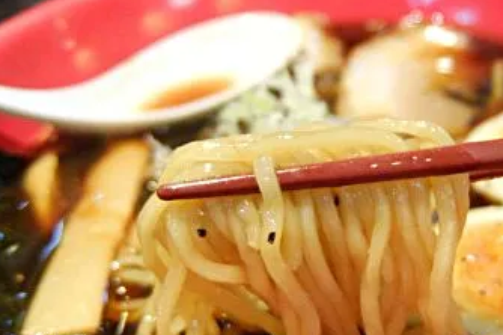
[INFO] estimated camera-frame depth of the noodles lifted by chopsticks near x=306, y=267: 26.5 centimetres
